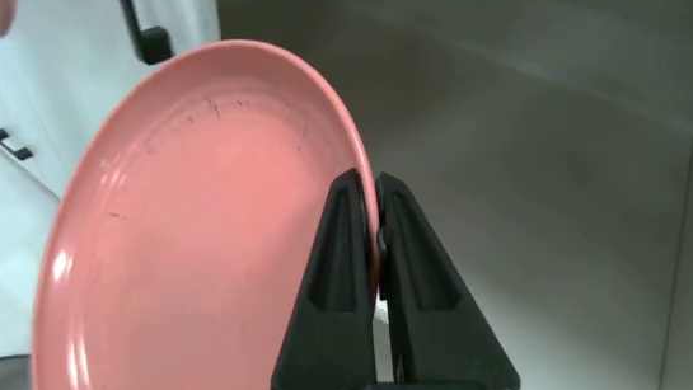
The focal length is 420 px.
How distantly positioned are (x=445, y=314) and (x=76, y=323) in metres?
0.17

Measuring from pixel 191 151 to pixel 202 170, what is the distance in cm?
1.1

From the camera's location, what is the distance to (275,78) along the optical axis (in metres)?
0.15

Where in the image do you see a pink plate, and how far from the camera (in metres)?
(202, 222), 0.162 metres

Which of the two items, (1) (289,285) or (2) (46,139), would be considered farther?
(2) (46,139)

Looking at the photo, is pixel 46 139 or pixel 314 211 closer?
pixel 314 211

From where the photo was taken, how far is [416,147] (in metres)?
0.47

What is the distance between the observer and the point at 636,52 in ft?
1.75

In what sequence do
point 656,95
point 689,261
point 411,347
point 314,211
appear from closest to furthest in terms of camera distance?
point 411,347 → point 314,211 → point 689,261 → point 656,95

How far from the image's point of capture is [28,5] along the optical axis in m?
0.37

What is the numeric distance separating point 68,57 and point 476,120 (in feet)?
1.45

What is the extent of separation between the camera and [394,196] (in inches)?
4.24

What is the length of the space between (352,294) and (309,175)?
0.07m

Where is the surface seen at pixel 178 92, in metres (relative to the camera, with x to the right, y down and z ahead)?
(-0.071, -0.043, 0.172)

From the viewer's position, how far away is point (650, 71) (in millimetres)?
548

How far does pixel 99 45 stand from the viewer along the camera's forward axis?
33.7 cm

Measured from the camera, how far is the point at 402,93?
530 mm

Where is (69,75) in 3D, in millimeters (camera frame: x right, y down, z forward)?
(-282, -121, 410)
